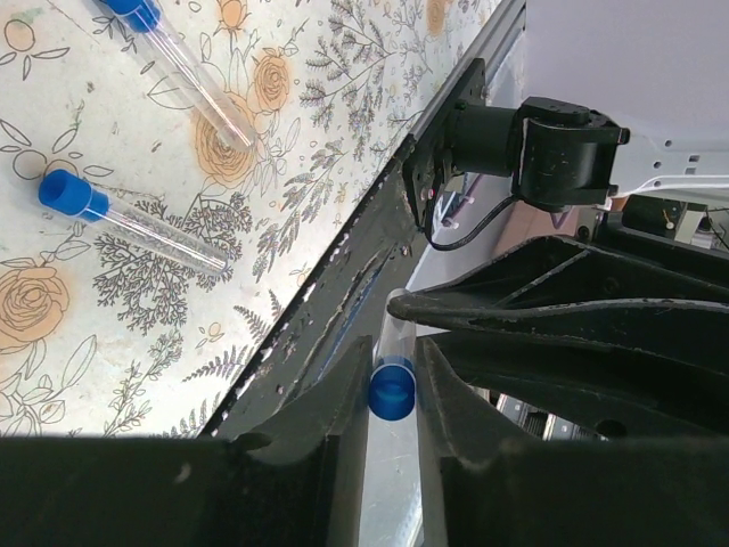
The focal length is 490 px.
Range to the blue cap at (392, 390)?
About 0.123 m.
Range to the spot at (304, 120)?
About 0.276 m.
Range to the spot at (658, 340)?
About 0.142 m.
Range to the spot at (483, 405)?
About 0.086 m.
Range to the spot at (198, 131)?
About 0.213 m.
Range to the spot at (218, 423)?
About 0.265 m.
